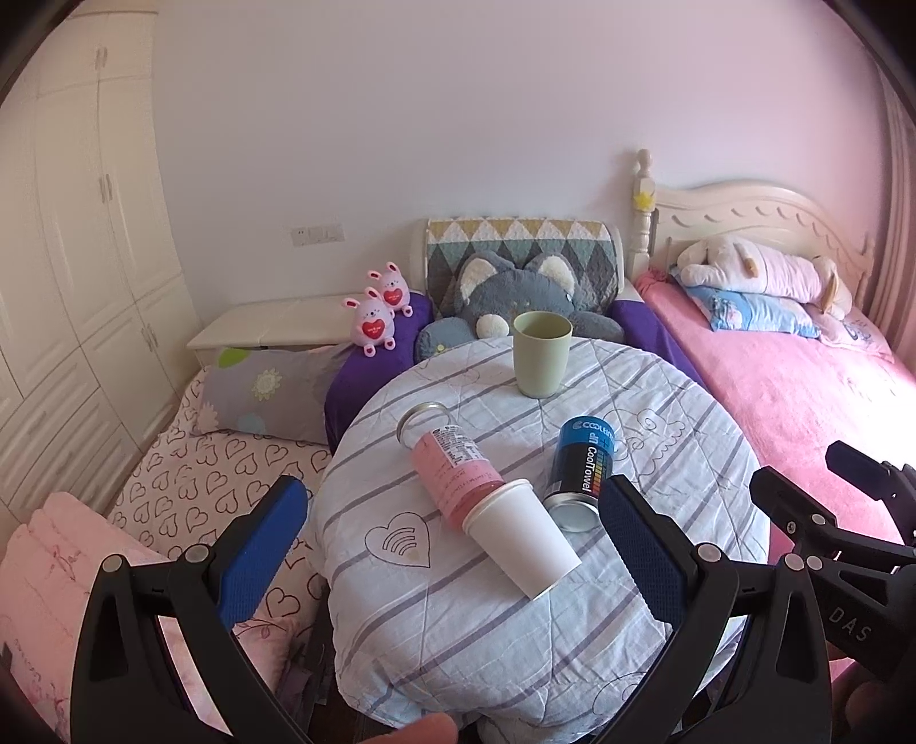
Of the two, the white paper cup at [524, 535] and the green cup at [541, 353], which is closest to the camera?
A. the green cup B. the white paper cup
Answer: B
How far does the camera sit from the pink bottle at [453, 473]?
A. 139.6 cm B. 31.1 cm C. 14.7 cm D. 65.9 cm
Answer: B
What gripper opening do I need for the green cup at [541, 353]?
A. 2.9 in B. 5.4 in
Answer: A
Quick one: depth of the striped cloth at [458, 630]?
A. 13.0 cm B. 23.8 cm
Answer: B
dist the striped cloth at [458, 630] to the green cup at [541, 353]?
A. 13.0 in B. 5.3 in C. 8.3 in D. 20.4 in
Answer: A
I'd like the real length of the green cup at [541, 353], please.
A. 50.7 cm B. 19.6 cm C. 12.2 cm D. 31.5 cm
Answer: C
